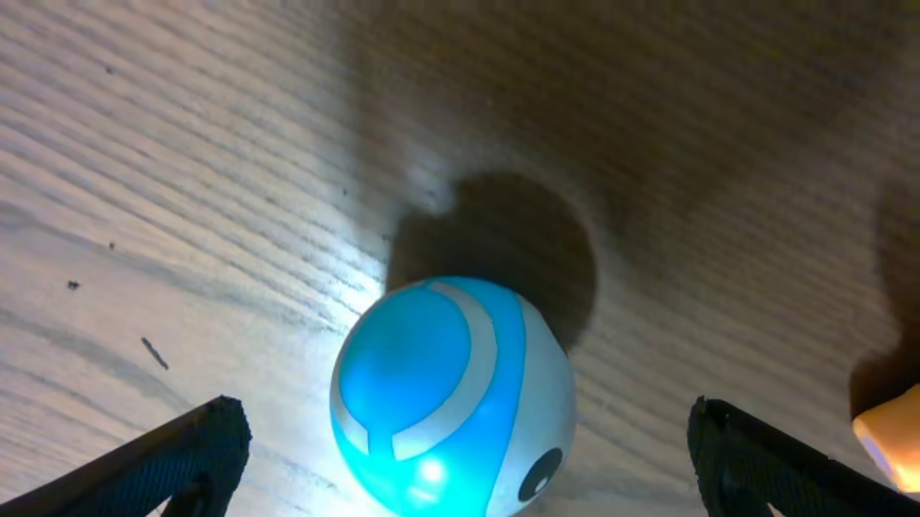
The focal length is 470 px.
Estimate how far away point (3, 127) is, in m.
0.136
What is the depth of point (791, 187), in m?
0.119
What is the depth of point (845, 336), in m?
0.133
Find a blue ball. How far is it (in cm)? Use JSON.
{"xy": [452, 394], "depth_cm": 9.0}
